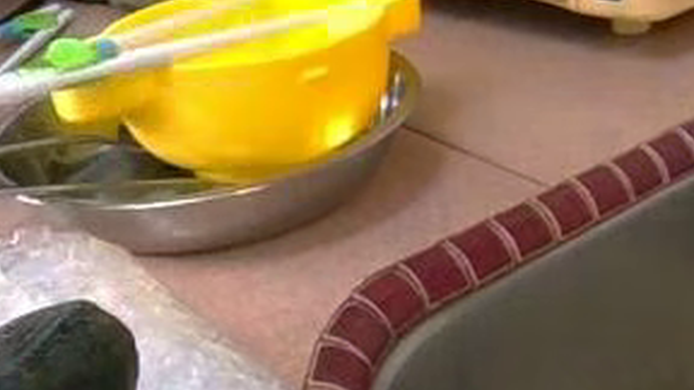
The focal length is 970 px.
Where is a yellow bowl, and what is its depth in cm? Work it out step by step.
Location: (251, 111)
Edges: (55, 104), (385, 68)
Apparent size = √((385 - 55)² + (104 - 68)²) = 332 px
Physical size ≈ 11.4 cm
Depth = focal length · physical size / apparent size = 970 · 11.4 / 332 = 33.3 cm
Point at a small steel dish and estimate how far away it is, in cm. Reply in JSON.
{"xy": [198, 215], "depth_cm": 30.9}
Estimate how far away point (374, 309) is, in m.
0.294
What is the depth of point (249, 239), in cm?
32.9
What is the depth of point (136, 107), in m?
0.326
